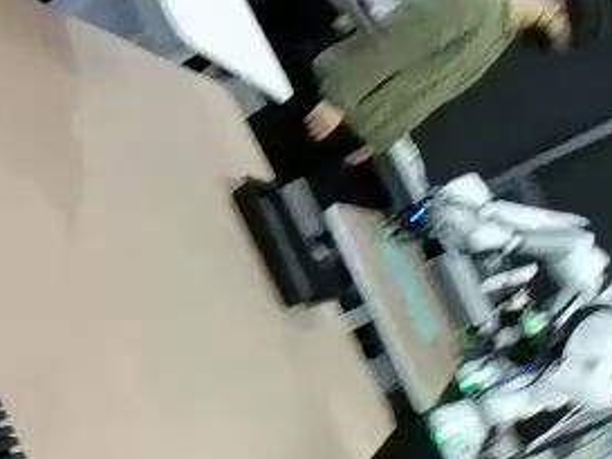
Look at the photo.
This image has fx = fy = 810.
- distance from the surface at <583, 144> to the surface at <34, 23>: 4.44 meters
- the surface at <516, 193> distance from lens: 4.84 meters
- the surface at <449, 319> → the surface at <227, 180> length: 2.03 meters
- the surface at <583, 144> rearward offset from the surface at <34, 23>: 3.99 meters
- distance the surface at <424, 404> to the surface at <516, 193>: 3.04 meters
